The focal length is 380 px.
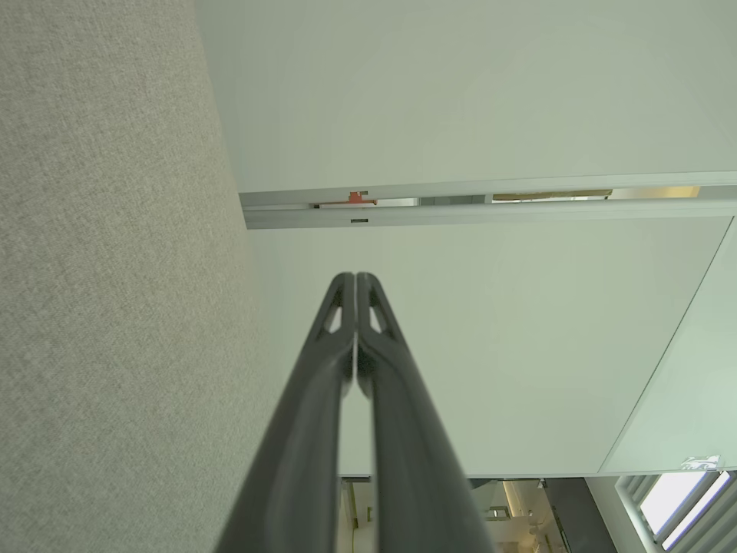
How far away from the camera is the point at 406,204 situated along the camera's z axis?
753 millimetres

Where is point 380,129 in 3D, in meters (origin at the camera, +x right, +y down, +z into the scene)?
(0.022, -0.267, 0.673)

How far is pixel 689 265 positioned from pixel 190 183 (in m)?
0.977

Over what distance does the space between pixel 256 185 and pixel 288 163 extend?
81mm

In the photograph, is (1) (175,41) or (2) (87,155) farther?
(1) (175,41)

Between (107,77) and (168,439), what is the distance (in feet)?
0.755

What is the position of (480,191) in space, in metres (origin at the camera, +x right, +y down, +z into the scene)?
(0.218, -0.165, 0.739)

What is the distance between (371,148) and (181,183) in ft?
1.559

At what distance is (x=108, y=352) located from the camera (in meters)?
0.194

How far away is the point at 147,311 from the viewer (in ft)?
0.744

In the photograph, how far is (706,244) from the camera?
79.2 cm

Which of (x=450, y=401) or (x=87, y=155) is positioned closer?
(x=87, y=155)

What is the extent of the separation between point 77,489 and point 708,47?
946 mm

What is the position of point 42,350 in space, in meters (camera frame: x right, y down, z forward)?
(-0.144, 0.033, 0.154)

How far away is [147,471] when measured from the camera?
0.225 m

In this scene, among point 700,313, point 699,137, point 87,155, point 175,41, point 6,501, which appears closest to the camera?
point 6,501

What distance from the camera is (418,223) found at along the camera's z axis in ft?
2.521

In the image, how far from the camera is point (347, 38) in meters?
0.593

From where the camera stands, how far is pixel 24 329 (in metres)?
0.146

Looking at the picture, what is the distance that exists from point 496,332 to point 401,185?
0.430 metres

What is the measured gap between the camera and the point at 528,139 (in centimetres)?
68.4

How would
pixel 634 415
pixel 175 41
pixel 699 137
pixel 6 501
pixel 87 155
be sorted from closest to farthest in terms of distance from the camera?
pixel 6 501 < pixel 87 155 < pixel 175 41 < pixel 699 137 < pixel 634 415

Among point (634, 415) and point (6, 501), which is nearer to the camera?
point (6, 501)
